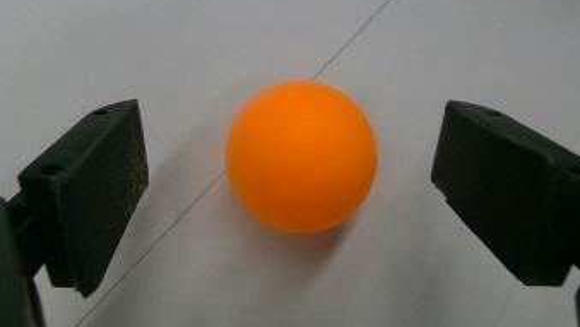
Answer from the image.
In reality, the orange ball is 3.7 cm wide.
